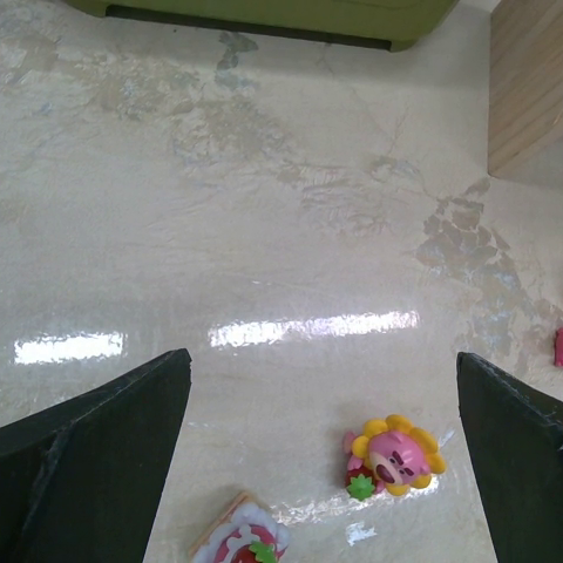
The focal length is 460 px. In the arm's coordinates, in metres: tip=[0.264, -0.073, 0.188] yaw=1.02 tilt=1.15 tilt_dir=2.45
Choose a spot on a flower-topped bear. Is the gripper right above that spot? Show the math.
Flower-topped bear: pixel (397, 455)
Going straight down, the gripper lands at: (249, 391)
Gap right in the picture ≈ 0.085 m
Gap up in the picture ≈ -0.039 m
Picture right, in the arm's axes = (cos(yaw), sin(yaw)) = (cos(1.02), sin(1.02)) = (0.523, 0.852)
Picture up, in the arm's axes = (-sin(yaw), cos(yaw)) = (-0.852, 0.523)
Move = gap right × picture right + gap up × picture up = 0.085 × (0.523, 0.852) + (-0.039) × (-0.852, 0.523) = (0.078, 0.052) m
Target = tip + move = (0.264, -0.073) + (0.078, 0.052) = (0.342, -0.021) m
Distance to move = √(0.078² + 0.052²) = 0.094 m
Lined up (within 0.02 m)? 0.094 ≥ 0.02, so no
